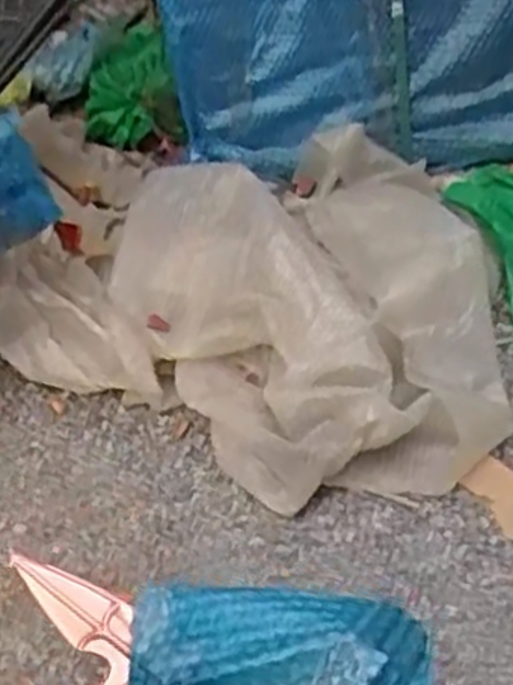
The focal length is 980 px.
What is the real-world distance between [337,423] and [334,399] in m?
0.033

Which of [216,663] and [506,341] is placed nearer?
[216,663]

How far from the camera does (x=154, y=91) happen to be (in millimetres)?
1611

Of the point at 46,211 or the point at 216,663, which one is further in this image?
the point at 46,211

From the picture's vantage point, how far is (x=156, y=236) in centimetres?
146.0

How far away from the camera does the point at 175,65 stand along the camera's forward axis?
1.518 metres

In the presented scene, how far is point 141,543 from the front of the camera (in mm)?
1296

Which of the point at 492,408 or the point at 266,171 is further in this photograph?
the point at 266,171

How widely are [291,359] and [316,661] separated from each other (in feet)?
2.634

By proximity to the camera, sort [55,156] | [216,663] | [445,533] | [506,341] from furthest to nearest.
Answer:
[55,156] → [506,341] → [445,533] → [216,663]

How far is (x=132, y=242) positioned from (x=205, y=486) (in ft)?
1.307

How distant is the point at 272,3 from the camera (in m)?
1.411

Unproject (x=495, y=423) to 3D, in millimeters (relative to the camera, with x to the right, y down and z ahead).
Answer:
(322, 110, 1318)

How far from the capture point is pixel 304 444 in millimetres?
1223

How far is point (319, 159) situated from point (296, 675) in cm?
103.8

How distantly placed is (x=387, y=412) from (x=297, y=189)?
43.4 centimetres

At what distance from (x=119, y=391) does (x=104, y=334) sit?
8.4 cm

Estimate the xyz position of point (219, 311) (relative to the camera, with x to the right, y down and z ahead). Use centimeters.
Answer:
(-5.2, -4.2, 137.2)

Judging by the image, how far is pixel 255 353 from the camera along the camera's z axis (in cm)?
136.6

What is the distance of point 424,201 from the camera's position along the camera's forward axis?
56.85 inches

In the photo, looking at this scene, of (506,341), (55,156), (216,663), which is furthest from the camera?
(55,156)

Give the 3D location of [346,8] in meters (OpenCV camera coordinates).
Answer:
(0.124, -0.462, 1.399)

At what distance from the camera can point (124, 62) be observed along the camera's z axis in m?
1.640
